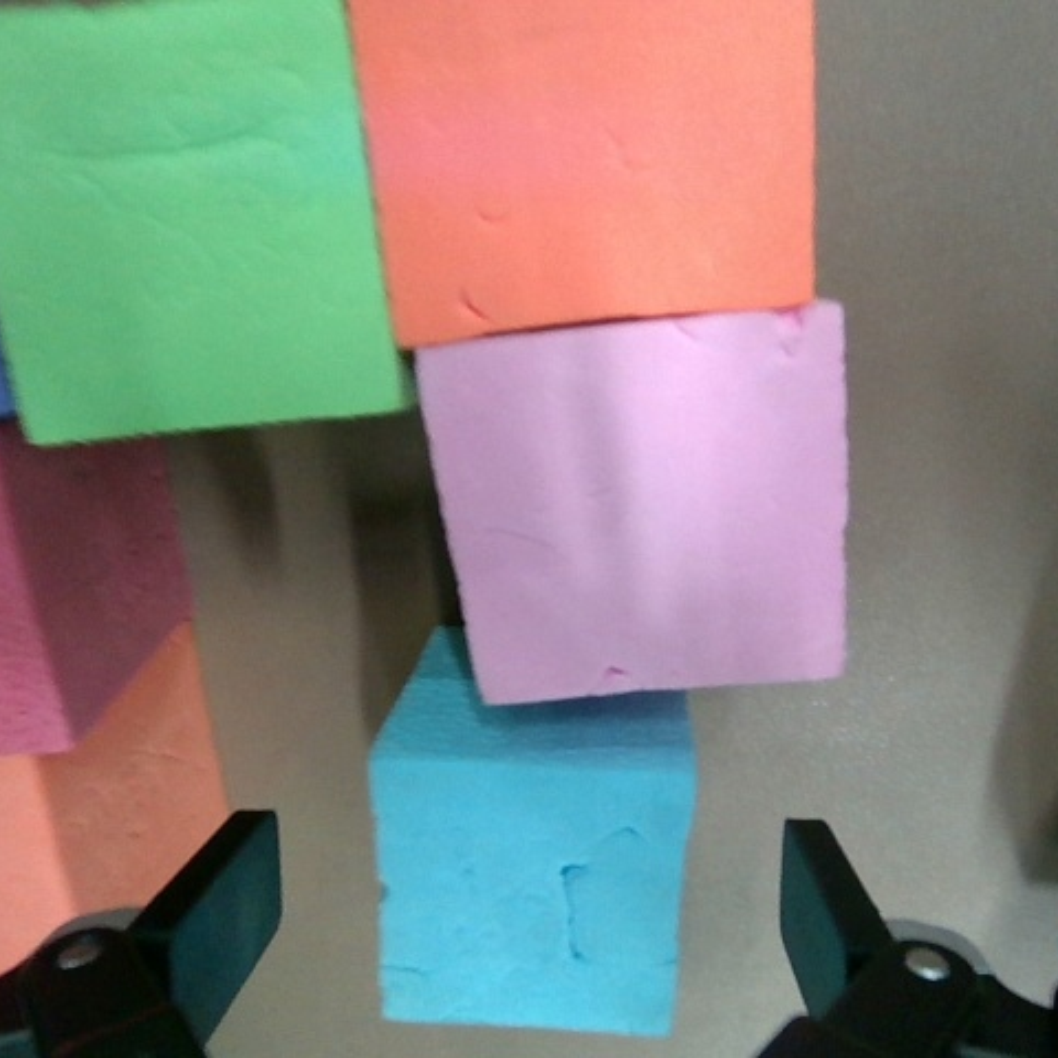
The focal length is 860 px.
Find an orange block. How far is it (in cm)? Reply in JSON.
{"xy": [587, 159], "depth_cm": 11.6}
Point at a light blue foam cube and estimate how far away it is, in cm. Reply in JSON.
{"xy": [532, 825], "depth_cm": 14.5}
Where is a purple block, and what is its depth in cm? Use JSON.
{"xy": [646, 474], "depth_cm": 12.9}
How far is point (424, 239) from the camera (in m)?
0.120
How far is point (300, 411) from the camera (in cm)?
12.8
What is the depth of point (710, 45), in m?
0.111
